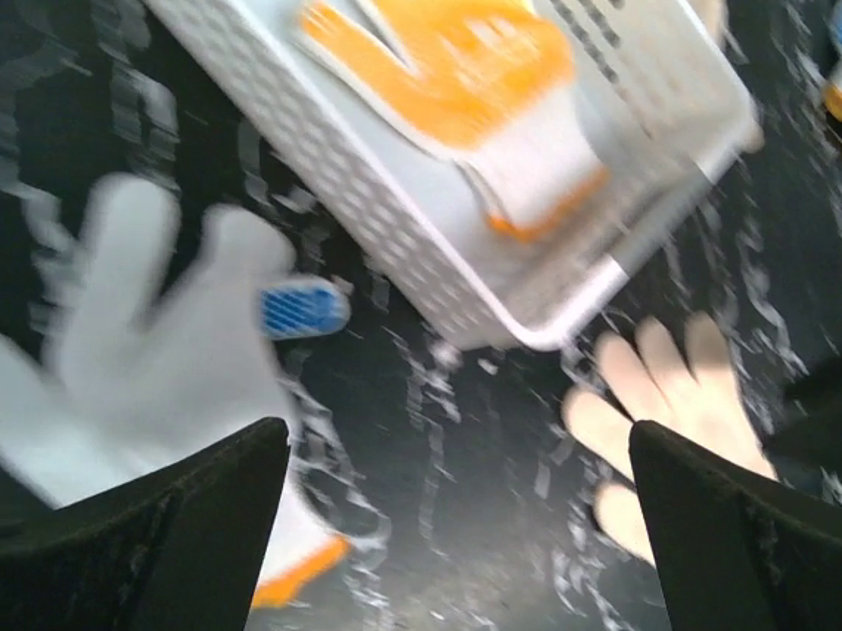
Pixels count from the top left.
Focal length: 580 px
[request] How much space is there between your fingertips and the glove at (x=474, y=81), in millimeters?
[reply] 234
